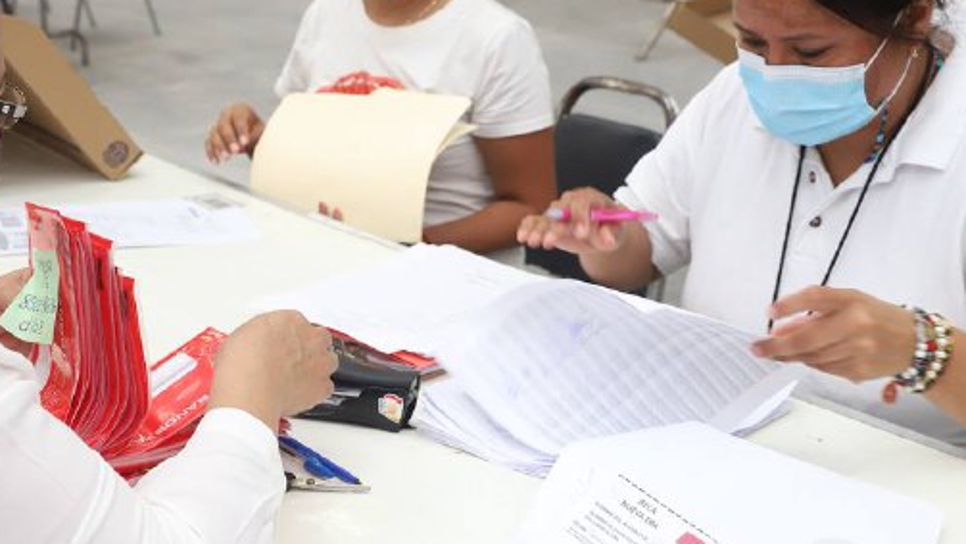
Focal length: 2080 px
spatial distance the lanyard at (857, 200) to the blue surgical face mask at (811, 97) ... 0.11 metres
